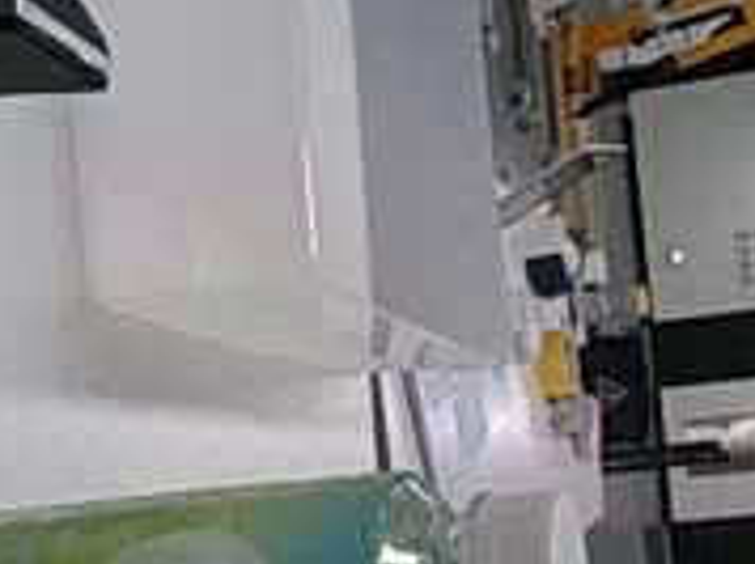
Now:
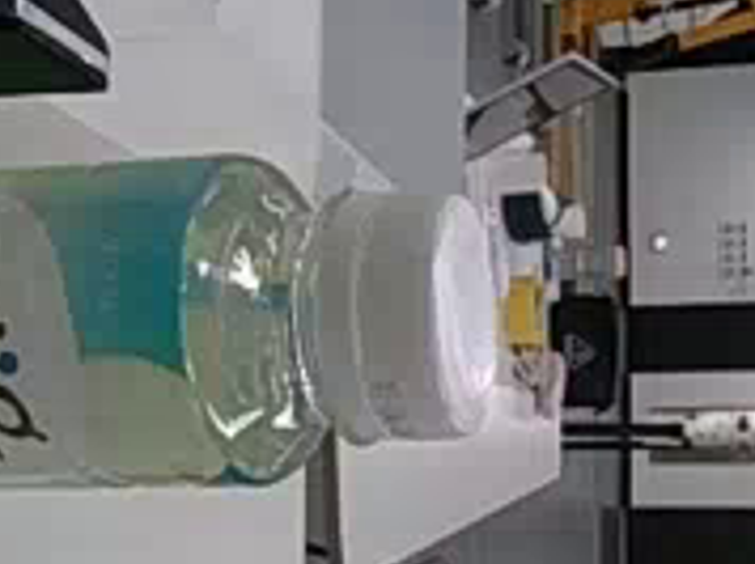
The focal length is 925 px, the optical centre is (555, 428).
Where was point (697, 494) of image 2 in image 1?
[738, 503]
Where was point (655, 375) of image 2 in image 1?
[686, 388]
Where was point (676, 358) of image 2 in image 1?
[705, 370]
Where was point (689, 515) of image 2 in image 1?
[731, 525]
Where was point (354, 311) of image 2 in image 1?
out of view
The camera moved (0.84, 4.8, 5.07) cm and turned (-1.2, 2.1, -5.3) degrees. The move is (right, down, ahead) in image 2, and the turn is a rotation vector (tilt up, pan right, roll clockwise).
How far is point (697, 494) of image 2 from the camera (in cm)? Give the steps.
In image 1: (738, 503)
Lens distortion: small
With the camera's turn undone = (738, 503) rotated by (1.2, -2.1, 5.3) degrees = (696, 498)
Disparity in y = 498 − 494 = 4 px, too small to triangulate
Depth by eye ≈ 726.3 cm
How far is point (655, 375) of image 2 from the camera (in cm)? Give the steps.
In image 1: (686, 388)
Lens distortion: small
With the camera's turn undone = (686, 388) rotated by (1.2, -2.1, 5.3) degrees = (656, 379)
Disparity in y = 379 − 375 = 4 px, too small to triangulate
Depth by eye ≈ 709.1 cm
